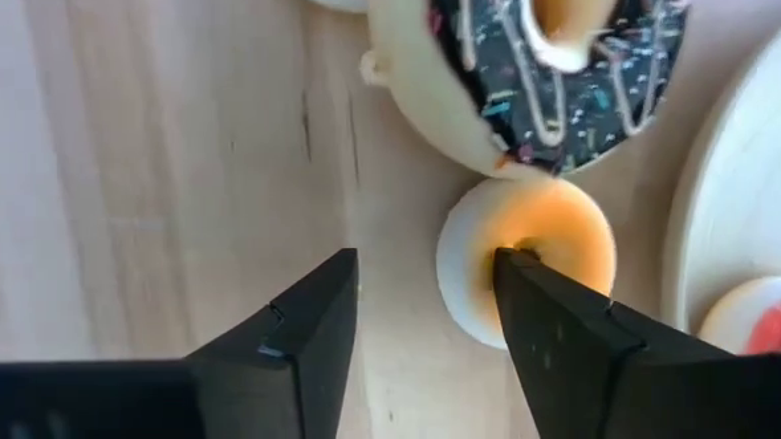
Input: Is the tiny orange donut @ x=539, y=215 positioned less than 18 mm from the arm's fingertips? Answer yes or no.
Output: No.
